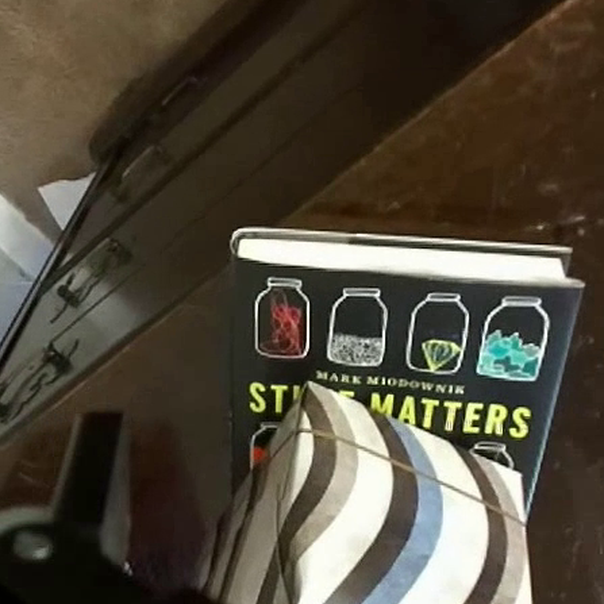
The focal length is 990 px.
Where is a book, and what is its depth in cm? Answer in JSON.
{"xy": [406, 320], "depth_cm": 42.7}
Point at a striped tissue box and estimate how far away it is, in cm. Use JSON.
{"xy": [370, 554], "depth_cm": 37.8}
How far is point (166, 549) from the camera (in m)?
0.596
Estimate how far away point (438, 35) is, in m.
0.497
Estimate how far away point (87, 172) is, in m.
1.385
